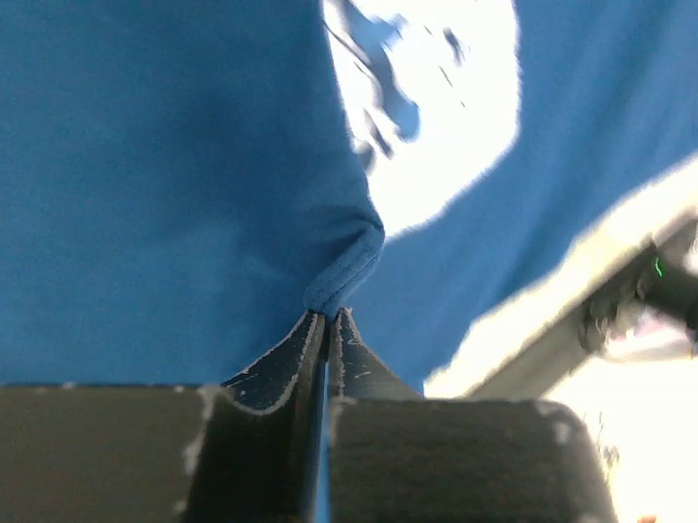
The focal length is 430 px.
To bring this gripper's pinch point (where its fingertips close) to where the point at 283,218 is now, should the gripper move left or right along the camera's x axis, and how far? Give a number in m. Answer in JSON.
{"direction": "left", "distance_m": 0.022}

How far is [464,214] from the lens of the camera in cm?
26.5

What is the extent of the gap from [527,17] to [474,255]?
0.14 metres

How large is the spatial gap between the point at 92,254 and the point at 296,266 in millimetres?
81

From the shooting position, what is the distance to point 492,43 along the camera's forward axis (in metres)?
0.22

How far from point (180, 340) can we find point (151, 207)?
0.210 ft

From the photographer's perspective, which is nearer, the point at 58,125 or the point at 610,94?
the point at 58,125

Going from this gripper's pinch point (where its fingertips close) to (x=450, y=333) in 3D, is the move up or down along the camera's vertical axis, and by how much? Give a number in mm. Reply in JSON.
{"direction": "down", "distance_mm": 32}

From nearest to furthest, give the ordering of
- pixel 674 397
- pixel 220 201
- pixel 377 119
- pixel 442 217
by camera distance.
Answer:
pixel 220 201 < pixel 377 119 < pixel 442 217 < pixel 674 397

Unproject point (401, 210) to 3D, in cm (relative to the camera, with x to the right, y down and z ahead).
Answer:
(3.0, -3.0, 23.7)

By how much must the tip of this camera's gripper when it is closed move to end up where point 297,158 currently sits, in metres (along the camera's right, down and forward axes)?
(-0.015, -0.061, 0.027)

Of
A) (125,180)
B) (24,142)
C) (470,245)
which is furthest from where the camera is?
(470,245)

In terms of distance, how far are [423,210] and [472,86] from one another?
71mm

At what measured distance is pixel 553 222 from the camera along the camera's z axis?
0.999 ft

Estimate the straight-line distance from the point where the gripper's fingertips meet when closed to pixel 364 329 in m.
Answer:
0.12

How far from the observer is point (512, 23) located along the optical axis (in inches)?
8.86

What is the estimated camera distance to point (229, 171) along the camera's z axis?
17.3 cm

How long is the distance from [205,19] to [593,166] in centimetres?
27.5

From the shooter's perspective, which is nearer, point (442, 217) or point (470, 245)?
point (442, 217)

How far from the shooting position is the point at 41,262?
15.3 cm

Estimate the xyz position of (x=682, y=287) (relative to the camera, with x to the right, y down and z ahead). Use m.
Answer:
(0.343, 0.023, 0.432)

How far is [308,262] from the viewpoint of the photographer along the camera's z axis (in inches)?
7.54

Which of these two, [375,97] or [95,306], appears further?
[375,97]

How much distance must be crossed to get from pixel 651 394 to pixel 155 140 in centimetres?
92.8

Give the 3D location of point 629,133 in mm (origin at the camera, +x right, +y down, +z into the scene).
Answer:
(222, -103, 332)

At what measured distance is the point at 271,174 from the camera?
0.18 metres

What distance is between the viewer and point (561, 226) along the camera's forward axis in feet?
1.01
